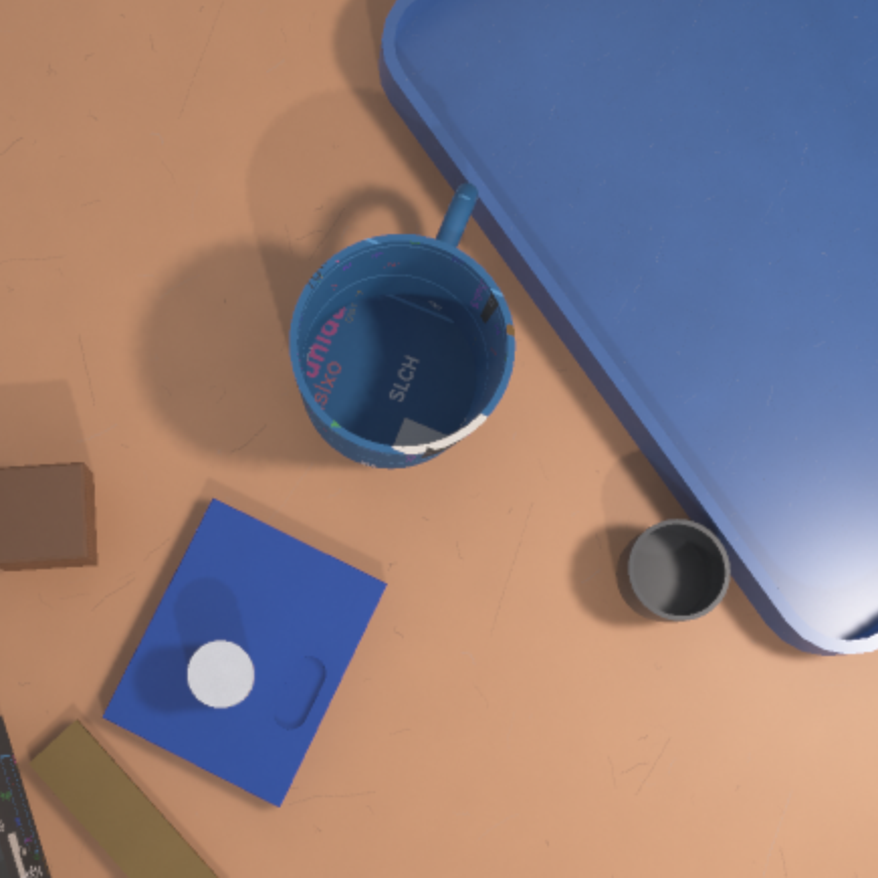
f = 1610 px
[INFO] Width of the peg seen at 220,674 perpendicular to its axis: 29 millimeters
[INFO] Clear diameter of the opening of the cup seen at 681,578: 41 millimeters
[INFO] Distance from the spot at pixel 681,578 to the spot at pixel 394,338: 173 millimeters
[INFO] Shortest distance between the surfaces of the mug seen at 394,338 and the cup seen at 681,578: 88 millimeters
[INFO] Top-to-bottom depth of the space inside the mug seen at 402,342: 73 millimeters
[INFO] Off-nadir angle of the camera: 11°
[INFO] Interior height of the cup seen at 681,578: 29 millimeters
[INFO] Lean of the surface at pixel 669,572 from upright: 90°
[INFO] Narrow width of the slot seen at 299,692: 16 millimeters
